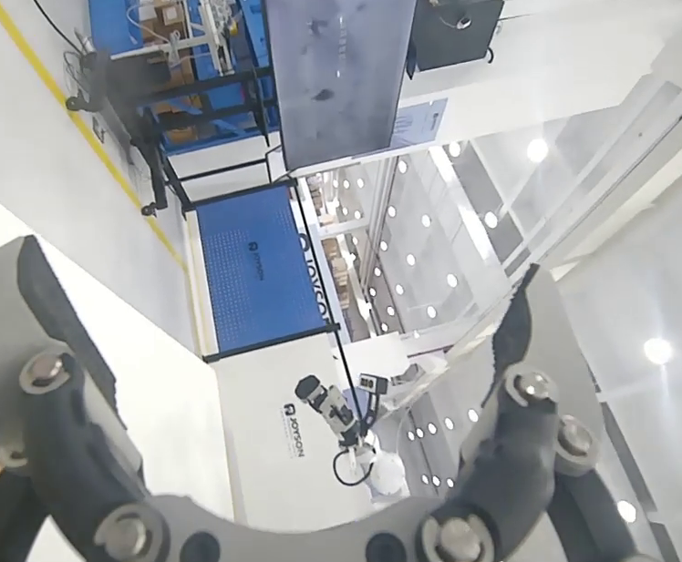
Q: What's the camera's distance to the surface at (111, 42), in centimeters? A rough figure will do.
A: Looks like 242 centimeters.
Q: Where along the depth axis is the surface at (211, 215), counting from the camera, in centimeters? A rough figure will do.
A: I'd say 413 centimeters.
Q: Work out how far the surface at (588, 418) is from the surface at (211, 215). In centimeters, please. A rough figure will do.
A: 430 centimeters or so.
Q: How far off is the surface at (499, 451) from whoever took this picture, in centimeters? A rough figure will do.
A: About 8 centimeters.
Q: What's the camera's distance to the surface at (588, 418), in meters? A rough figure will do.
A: It's roughly 0.09 meters from the lens.
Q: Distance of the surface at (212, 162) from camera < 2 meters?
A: nope
